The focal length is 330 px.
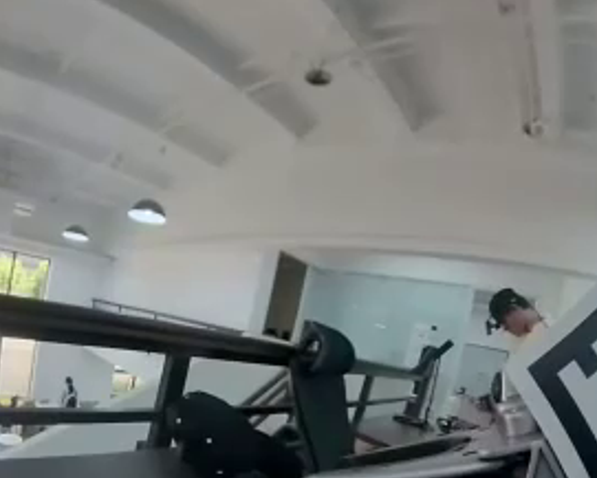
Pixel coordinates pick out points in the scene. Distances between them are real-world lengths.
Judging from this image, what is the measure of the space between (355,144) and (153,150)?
3.01 m

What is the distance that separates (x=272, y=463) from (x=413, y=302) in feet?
17.93

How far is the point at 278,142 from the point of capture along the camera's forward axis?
5213mm

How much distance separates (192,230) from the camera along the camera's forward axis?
18.365 ft

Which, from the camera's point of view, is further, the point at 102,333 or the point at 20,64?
the point at 20,64

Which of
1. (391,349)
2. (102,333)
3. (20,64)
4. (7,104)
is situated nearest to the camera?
(102,333)

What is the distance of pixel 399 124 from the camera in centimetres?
431.8

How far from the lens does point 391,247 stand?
13.170ft

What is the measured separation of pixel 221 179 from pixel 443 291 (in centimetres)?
390.0

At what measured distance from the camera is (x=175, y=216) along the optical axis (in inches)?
232.95

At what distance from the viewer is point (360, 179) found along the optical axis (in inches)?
176.80

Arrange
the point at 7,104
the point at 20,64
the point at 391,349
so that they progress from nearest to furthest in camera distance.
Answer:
the point at 20,64 → the point at 7,104 → the point at 391,349

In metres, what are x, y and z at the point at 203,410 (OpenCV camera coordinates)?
(-0.155, 0.304, 0.530)

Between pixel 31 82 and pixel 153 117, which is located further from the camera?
pixel 153 117

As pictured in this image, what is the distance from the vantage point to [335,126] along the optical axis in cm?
475.2

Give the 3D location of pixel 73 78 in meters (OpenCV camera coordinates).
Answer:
(-2.515, -2.239, 3.645)

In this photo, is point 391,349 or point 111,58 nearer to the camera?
point 111,58

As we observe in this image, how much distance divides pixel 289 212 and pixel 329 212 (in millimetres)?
570

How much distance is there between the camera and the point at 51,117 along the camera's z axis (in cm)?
417.4

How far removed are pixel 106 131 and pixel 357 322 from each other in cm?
502.2

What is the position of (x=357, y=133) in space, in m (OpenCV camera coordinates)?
(0.777, -1.339, 4.663)

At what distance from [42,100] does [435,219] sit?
16.404ft

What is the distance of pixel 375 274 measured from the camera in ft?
19.90
